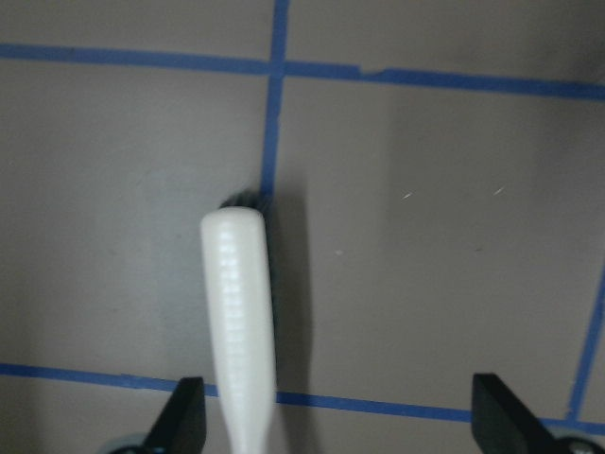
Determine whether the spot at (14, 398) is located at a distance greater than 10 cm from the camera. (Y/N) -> Y
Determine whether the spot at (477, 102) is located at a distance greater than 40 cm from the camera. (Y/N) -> N
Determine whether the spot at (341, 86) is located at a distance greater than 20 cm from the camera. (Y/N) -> Y
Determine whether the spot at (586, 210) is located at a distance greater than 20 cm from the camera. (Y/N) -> Y
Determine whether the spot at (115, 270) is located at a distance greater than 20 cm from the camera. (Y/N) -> Y
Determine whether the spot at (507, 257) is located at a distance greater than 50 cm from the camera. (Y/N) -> N
